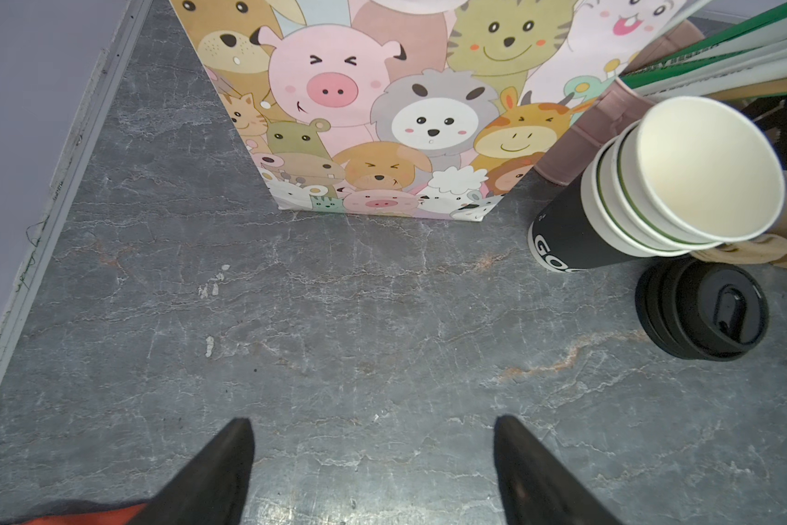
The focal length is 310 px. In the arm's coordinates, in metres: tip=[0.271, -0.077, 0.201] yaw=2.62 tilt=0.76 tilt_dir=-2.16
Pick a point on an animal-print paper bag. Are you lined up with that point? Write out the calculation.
Animal-print paper bag: at (351, 108)
Where the gripper would land if lowered vertically: (350, 388)
Gap right in the picture ≈ -0.005 m
Gap up in the picture ≈ 0.151 m
Picture right, in the arm's axes = (cos(yaw), sin(yaw)) = (cos(2.62), sin(2.62)) = (-0.867, 0.498)
Picture up, in the arm's axes = (-sin(yaw), cos(yaw)) = (-0.498, -0.867)
Move = gap right × picture right + gap up × picture up = -0.005 × (-0.867, 0.498) + 0.151 × (-0.498, -0.867) = (-0.071, -0.133) m
New position = tip + move = (0.271, -0.077) + (-0.071, -0.133) = (0.200, -0.210) m
Length of the move = √((-0.071)² + (-0.133)²) = 0.151 m
Lined up (within 0.02 m)? 0.151 ≥ 0.02, so no
